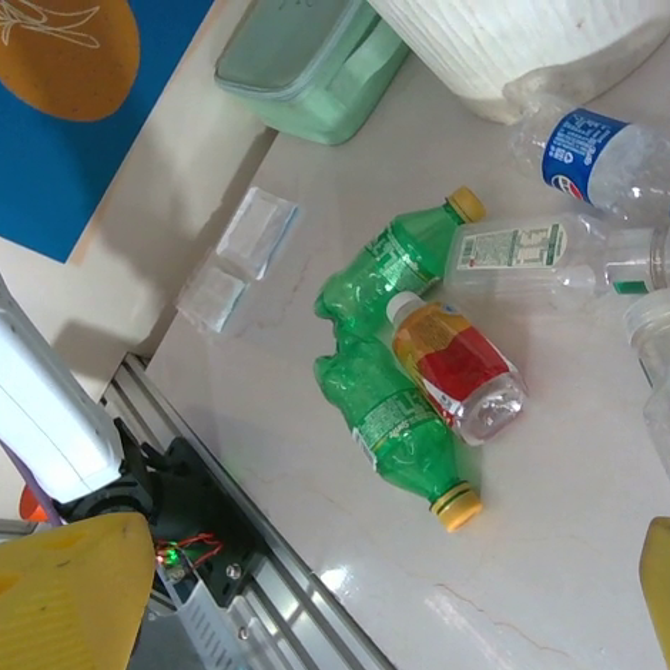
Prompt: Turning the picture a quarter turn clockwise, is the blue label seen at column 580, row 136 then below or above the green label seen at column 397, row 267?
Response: Below.

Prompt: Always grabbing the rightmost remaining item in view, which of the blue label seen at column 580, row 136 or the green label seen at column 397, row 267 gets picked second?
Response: The green label.

